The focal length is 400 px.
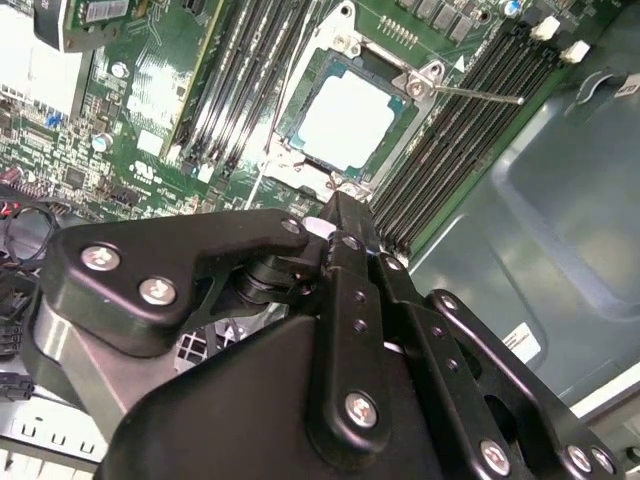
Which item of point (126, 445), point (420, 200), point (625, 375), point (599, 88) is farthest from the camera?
point (420, 200)

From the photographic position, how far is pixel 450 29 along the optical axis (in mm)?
200

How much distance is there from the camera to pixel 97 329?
0.215 ft

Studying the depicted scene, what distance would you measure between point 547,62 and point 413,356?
0.192 metres

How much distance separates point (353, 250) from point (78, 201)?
0.724 feet

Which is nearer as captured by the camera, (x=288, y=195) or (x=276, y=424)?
(x=276, y=424)

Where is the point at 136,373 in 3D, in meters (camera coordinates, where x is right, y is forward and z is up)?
(-0.030, 0.065, -0.023)

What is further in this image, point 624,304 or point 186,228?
point 624,304

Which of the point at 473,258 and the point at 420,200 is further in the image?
the point at 420,200

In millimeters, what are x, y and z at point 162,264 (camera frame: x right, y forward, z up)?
(-30, 75, -5)

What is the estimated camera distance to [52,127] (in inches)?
9.16

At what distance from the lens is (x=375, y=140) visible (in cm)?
22.6

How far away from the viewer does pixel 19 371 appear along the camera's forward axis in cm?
22.8

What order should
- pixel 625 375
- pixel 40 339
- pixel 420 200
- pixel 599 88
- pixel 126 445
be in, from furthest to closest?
pixel 420 200 > pixel 599 88 > pixel 625 375 > pixel 40 339 > pixel 126 445

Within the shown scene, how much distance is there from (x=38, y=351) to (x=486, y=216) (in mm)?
218

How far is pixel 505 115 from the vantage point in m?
0.222

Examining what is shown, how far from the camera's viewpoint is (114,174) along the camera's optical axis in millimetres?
249

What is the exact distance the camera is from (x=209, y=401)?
2.33 inches

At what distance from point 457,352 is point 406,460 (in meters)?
0.032

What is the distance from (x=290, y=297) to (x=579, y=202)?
0.471 ft

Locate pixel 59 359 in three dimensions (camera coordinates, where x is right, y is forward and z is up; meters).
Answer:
(-0.046, 0.070, -0.022)

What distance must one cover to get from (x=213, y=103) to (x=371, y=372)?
0.632 feet

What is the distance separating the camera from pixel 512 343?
17.3 centimetres
